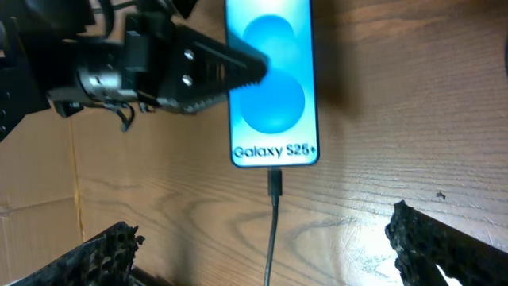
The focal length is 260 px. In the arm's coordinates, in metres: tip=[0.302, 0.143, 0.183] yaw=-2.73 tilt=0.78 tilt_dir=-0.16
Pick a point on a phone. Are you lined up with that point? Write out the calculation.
Phone: pixel (274, 133)
Spot straight below the gripper: (382, 173)
Error right in the picture: about -0.062 m
Error up in the picture: about 0.037 m
Picture right, in the arm's axes = (cos(yaw), sin(yaw)) = (cos(-2.73), sin(-2.73)) = (-0.916, -0.400)
Picture up, in the arm's axes = (-sin(yaw), cos(yaw)) = (0.400, -0.916)
Move = error right * picture right + error up * picture up = -0.062 * (-0.916, -0.400) + 0.037 * (0.400, -0.916) = (0.072, -0.009) m
Goal = tip + move = (0.302, 0.143) + (0.072, -0.009) = (0.374, 0.134) m
Length of the move = sqrt(0.072^2 + (-0.009)^2) = 0.073 m
Lined up (within 0.02 m)? 0.073 >= 0.02, so no
